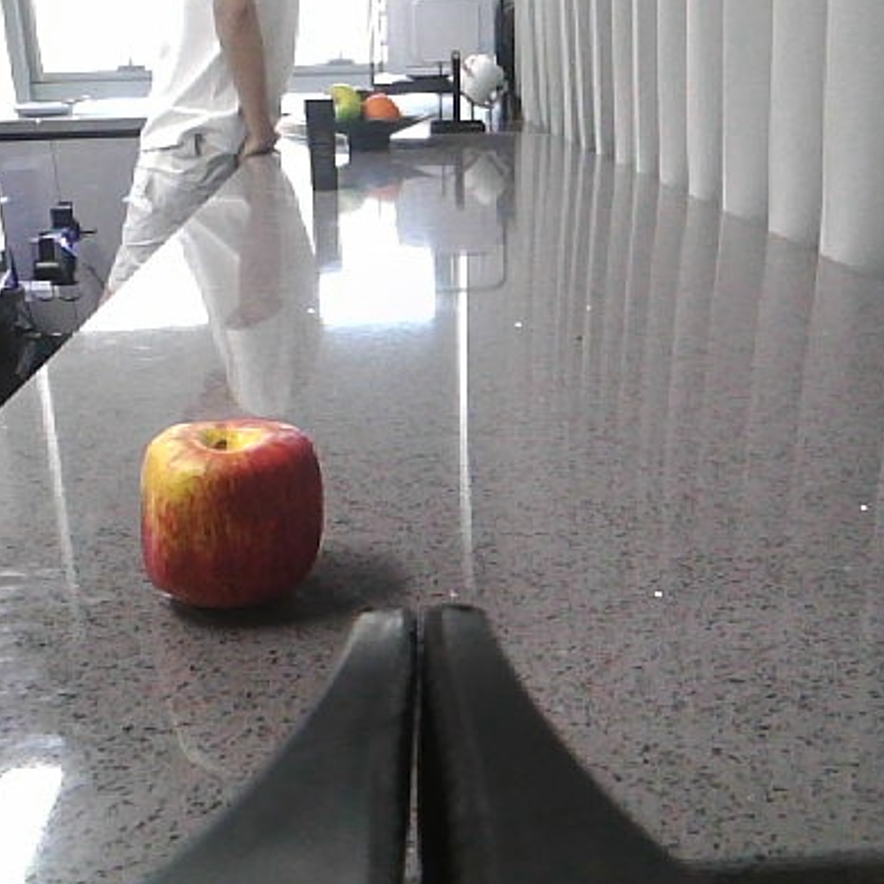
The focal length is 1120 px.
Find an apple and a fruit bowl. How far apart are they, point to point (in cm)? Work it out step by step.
Apple: at (232, 513), depth ≈ 40.2 cm
Fruit bowl: at (361, 116), depth ≈ 239.1 cm
Gap across the image ≈ 66.6 cm
Depth gap = 239.1 - 40.2 = 198.9 cm
Total distance = sqrt(gap across the image^2 + depth gap^2) = sqrt(66.6^2 + 198.9^2) = 209.8 cm
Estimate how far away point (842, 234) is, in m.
1.059
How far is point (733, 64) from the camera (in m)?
1.308
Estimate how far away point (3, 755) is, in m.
0.348
